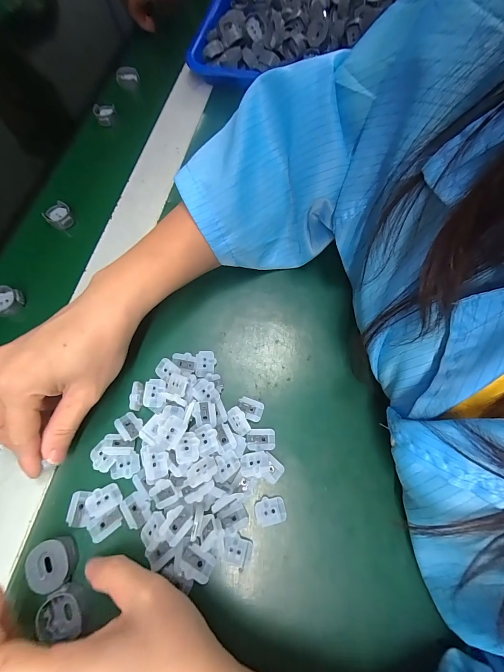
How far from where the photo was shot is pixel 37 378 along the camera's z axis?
18.1cm

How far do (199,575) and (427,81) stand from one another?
12.08 inches

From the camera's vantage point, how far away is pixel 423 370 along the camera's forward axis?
7.48 inches

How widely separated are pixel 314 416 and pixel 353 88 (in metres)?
0.229

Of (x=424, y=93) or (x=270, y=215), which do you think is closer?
(x=424, y=93)

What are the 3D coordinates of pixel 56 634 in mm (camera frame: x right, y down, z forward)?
(-121, 184, 193)

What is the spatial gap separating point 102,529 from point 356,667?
0.181m

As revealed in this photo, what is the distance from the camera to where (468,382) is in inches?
6.26

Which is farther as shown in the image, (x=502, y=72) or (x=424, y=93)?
(x=424, y=93)

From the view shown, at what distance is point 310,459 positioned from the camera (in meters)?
0.231

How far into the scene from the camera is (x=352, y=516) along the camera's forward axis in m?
0.222

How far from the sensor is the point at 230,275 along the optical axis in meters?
0.279

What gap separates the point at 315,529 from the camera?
21.7 cm

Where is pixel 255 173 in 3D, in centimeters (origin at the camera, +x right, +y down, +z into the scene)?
(0.3, -12.7, 22.9)

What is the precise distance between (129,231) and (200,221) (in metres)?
0.119

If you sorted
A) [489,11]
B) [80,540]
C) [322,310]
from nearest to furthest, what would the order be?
[489,11], [80,540], [322,310]

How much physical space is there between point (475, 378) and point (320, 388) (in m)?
0.114

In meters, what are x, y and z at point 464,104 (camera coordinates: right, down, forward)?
(0.099, -0.108, 0.136)

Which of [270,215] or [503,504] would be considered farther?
[270,215]

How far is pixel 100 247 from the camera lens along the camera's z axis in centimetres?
29.2

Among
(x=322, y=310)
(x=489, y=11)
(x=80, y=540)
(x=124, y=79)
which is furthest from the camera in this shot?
(x=124, y=79)

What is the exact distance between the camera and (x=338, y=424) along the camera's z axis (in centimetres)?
24.1

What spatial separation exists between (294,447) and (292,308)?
11.9cm
